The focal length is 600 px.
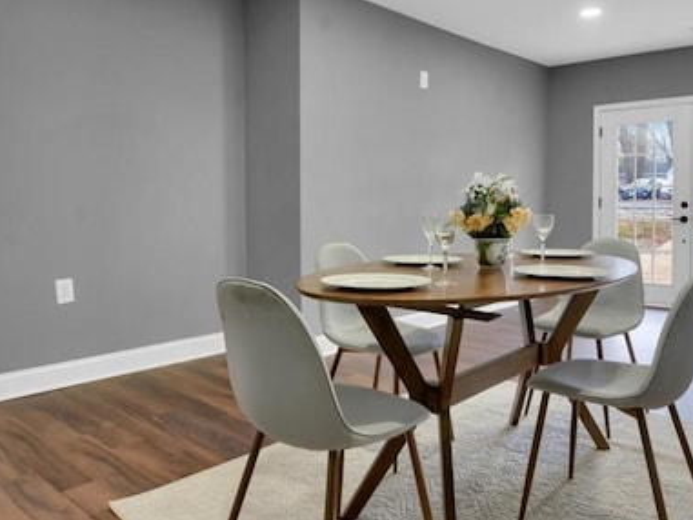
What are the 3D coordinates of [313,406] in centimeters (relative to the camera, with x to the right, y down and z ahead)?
(-7, 34, 146)

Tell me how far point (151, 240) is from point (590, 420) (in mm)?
2738

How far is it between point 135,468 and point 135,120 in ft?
7.05

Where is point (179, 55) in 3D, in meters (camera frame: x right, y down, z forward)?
(-1.09, -1.34, 3.91)

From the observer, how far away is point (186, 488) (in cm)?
227

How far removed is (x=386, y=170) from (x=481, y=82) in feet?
5.38

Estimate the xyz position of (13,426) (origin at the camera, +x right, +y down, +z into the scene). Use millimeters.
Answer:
(-1533, 759, 2929)

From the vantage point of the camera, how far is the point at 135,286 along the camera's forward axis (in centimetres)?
382

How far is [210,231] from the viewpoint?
13.7 feet

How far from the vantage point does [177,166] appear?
3.96 m

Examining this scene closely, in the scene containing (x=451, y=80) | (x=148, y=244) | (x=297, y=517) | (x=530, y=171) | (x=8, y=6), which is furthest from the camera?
(x=530, y=171)

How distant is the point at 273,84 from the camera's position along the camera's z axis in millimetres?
4034

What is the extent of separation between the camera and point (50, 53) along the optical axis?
335cm

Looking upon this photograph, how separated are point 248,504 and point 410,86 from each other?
3484mm

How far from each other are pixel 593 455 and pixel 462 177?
3.22 m

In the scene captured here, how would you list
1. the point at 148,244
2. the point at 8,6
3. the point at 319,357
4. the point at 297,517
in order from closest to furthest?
the point at 319,357, the point at 297,517, the point at 8,6, the point at 148,244

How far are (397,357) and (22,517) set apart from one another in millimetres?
1359

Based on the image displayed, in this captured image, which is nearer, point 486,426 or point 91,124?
point 486,426

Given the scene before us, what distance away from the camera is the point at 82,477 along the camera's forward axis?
2391 millimetres

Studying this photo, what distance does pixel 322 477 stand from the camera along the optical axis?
2342mm

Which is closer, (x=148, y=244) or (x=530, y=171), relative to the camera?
(x=148, y=244)

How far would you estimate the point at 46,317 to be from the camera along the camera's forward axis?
3.46m
